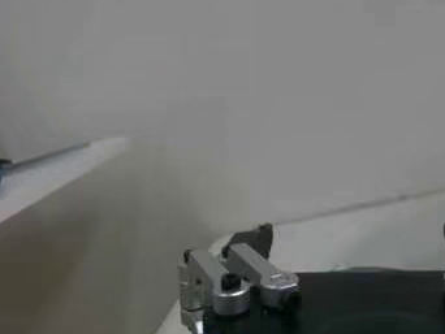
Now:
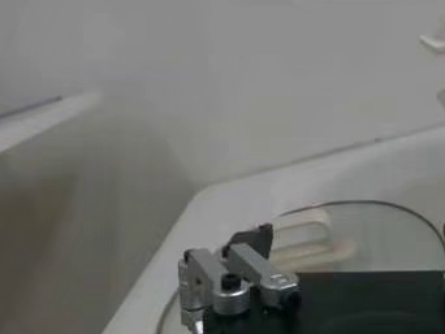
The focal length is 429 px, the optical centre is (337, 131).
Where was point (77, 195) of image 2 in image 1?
[95, 239]
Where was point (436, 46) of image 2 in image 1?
out of view
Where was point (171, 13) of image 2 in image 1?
[202, 64]
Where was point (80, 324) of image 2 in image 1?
out of view
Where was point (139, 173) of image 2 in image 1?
[159, 220]
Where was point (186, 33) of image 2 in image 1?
[216, 83]
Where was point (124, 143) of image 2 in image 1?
[146, 189]
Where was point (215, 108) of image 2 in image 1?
[239, 158]
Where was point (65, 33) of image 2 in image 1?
[98, 78]
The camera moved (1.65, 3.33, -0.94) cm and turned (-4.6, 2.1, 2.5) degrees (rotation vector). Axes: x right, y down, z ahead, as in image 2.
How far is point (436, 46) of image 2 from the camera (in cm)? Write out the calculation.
In image 1: out of view, so can't triangulate
Depth ≈ 35.0 cm
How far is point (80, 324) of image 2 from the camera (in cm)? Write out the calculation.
In image 1: out of view, so can't triangulate
Depth ≈ 82.2 cm
